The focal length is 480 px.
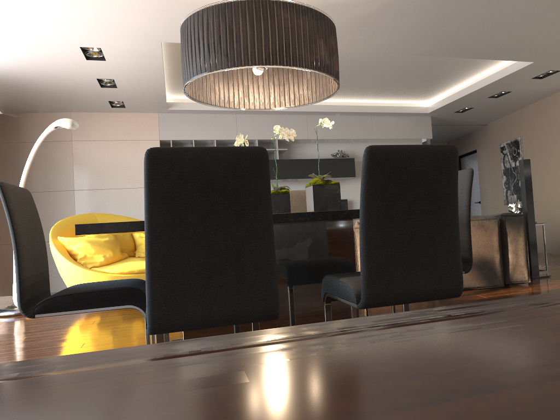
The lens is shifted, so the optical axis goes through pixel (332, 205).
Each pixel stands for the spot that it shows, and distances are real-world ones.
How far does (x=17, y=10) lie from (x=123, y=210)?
11.8 feet

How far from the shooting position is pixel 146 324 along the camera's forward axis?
4.92 feet

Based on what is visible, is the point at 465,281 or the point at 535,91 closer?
the point at 465,281

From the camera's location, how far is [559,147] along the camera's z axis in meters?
7.41

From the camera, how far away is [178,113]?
284 inches

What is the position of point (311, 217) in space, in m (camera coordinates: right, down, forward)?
(-0.09, 0.05, 2.02)

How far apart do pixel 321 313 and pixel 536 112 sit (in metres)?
6.78

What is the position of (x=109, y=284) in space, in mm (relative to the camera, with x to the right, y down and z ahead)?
(-1022, 363, 2200)

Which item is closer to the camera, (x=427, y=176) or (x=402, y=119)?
(x=427, y=176)

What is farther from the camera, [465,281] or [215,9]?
[465,281]

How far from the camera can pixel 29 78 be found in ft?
17.3

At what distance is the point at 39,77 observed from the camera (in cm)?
526

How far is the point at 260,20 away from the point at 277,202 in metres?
0.86

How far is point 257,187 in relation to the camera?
5.02 feet

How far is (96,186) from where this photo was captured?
6.81 meters

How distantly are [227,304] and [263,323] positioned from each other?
924 millimetres

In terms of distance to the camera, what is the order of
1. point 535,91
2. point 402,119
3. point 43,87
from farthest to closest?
point 402,119, point 535,91, point 43,87

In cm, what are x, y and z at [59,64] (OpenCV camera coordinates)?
(-279, -144, 492)

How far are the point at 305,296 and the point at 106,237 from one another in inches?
137

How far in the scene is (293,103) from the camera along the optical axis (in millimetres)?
2816

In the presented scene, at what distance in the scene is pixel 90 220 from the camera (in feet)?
18.1

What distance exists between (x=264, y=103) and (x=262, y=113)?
4.90m

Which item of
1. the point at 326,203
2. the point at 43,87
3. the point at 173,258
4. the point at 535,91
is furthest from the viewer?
the point at 535,91
